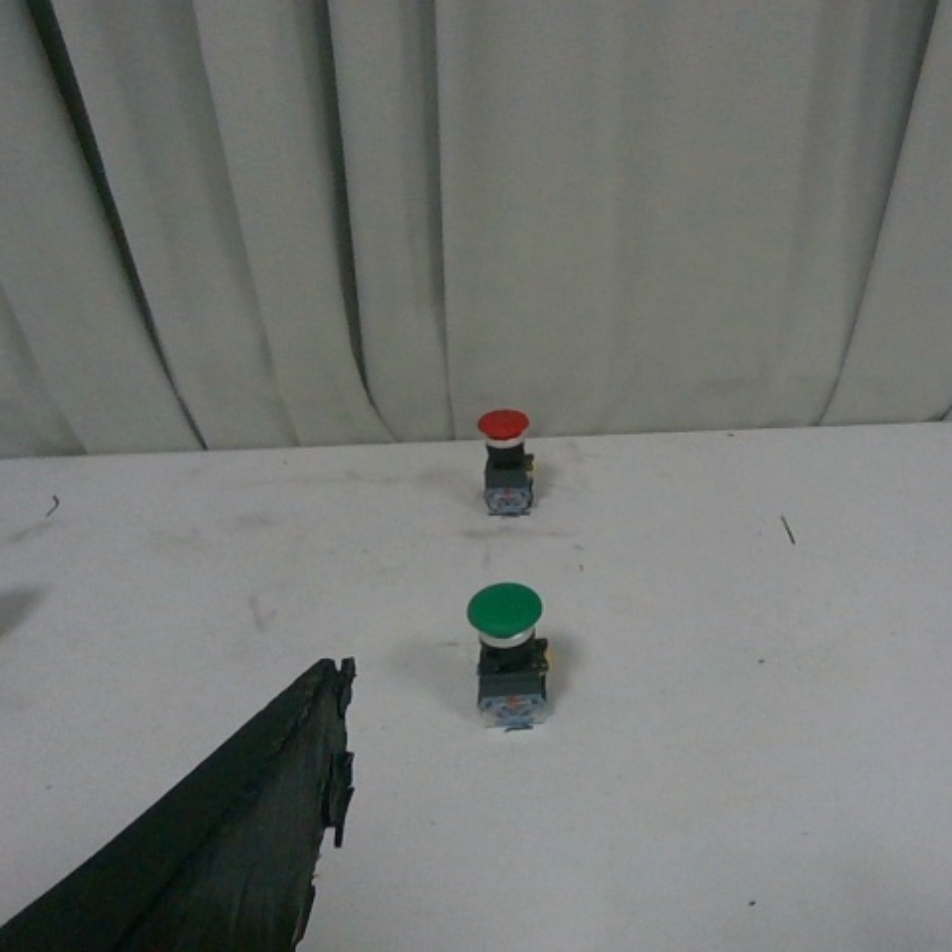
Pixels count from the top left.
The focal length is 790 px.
Adding atmospheric haze in post, where far objects fade toward gray, which of the green button at pixel (x=504, y=609) or the red-capped button at pixel (x=500, y=425) would keep more of its original color?
the green button
If the arm drove the camera straight at either of the red-capped button at pixel (x=500, y=425) or the green button at pixel (x=504, y=609) at the same speed, which would leave more time to stop before impact?
the red-capped button
